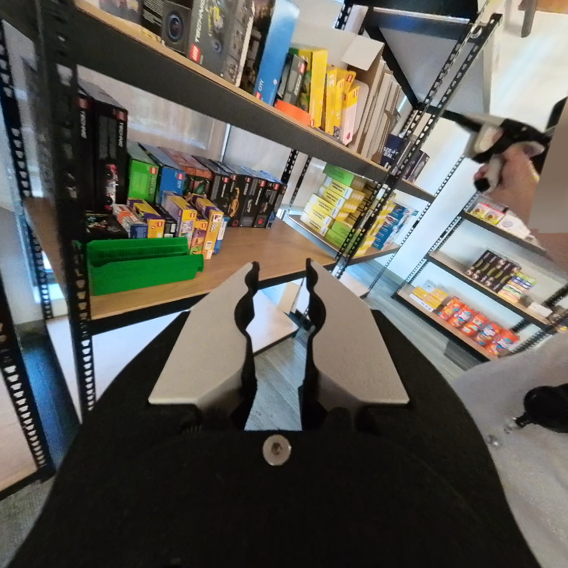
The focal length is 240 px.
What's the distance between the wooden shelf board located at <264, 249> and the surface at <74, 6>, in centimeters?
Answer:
About 91.2 cm
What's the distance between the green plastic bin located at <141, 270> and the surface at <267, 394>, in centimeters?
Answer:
About 96.5 cm
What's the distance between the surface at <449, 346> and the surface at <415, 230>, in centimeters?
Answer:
About 155.0 cm
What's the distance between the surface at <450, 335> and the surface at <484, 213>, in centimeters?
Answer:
About 135.3 cm
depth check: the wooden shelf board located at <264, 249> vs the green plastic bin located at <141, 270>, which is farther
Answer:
The wooden shelf board
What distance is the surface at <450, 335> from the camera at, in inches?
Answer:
About 108.2 in
